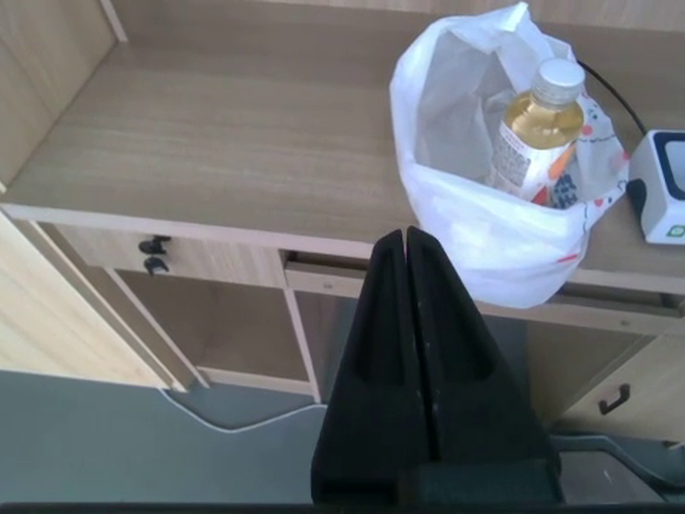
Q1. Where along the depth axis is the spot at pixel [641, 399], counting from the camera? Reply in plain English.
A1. As far as I can tell, the spot at pixel [641, 399] is 0.800 m from the camera.

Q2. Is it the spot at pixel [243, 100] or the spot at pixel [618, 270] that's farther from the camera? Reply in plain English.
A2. Of the spot at pixel [243, 100] and the spot at pixel [618, 270], the one sitting further away is the spot at pixel [243, 100].

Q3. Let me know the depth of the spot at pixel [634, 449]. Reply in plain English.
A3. In this image, the depth of the spot at pixel [634, 449] is roughly 1.058 m.

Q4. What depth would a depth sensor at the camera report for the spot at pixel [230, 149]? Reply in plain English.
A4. The estimated depth of the spot at pixel [230, 149] from the camera is 0.601 m.

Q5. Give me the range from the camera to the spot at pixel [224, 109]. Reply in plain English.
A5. From the lens, the spot at pixel [224, 109] is about 0.645 m away.

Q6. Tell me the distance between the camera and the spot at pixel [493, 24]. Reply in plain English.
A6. The camera's distance to the spot at pixel [493, 24] comes out to 0.516 m.

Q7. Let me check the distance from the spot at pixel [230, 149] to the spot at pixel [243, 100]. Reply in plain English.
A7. The Euclidean distance from the spot at pixel [230, 149] to the spot at pixel [243, 100] measures 0.096 m.

